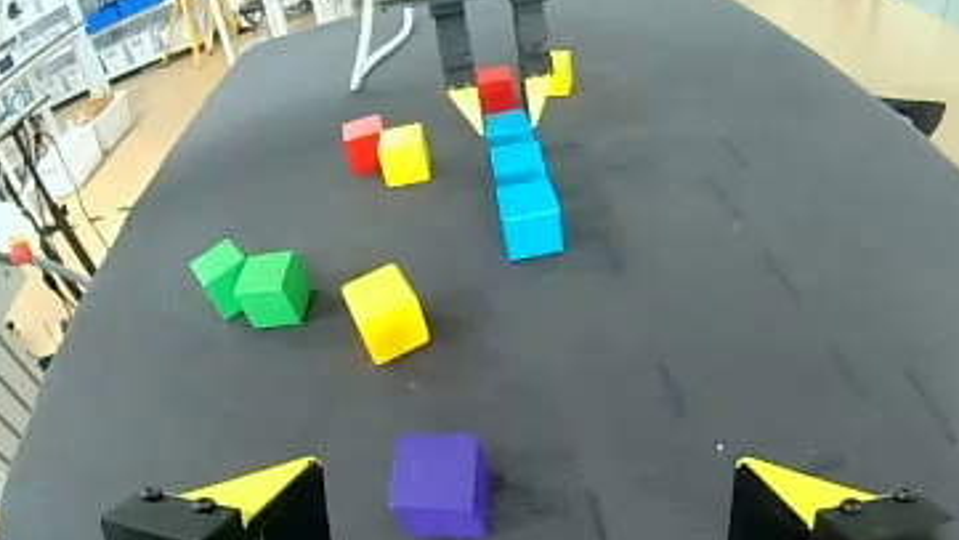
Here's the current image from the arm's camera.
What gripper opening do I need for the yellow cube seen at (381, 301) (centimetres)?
3.2
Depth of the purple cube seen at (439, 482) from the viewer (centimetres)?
18.0
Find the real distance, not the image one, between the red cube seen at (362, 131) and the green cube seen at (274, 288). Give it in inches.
6.3
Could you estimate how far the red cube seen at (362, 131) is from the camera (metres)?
0.381
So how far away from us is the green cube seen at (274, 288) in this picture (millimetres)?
264
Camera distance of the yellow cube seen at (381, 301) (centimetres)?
24.8
